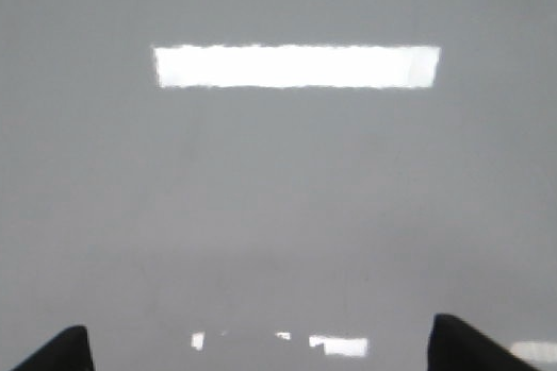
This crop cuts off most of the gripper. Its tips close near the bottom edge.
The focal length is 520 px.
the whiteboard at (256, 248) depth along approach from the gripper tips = 22 centimetres
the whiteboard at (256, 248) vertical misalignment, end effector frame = down 7 centimetres
